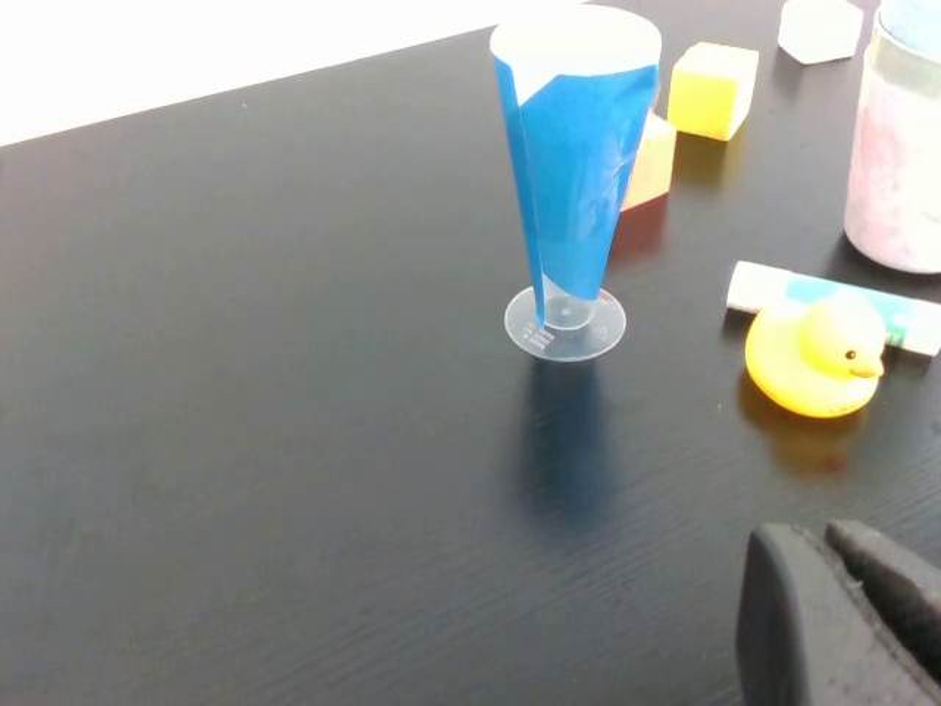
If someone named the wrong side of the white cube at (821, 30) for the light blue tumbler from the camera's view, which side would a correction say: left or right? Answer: left
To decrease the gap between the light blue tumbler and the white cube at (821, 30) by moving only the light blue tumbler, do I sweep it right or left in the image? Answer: right
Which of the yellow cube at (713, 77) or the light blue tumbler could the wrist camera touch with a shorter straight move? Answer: the light blue tumbler
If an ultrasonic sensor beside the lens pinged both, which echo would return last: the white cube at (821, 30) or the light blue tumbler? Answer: the white cube
